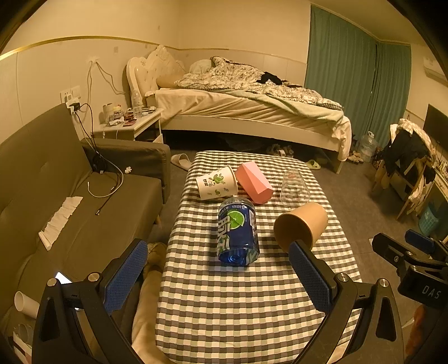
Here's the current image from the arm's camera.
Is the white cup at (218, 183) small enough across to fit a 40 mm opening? No.
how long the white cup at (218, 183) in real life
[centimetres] ~8.3 cm.
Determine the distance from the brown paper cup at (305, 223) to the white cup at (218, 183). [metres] ~0.195 m.
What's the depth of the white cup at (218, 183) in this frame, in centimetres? ~36.7 cm.
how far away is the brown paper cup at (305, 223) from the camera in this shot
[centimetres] ~25.1 cm.
